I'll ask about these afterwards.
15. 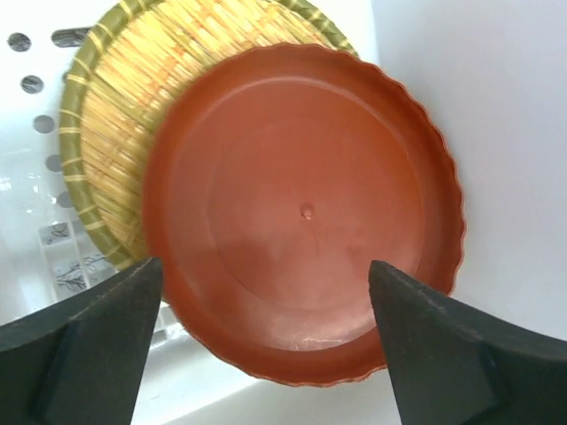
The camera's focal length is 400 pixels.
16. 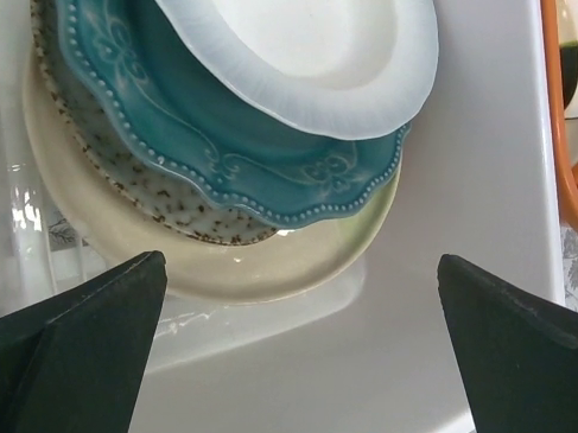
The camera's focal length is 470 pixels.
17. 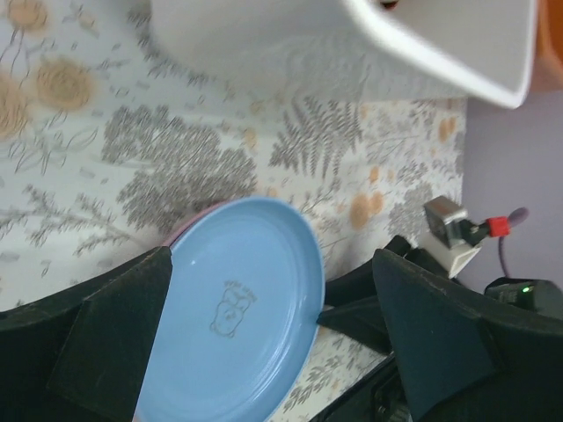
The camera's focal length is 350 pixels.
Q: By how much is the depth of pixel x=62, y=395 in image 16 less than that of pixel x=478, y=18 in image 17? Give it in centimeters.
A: 20
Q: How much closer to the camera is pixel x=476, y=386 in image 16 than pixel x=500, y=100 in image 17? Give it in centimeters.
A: 11
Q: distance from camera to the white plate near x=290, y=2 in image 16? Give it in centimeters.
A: 24
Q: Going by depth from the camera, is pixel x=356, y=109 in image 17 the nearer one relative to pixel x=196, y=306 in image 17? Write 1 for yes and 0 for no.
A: 0
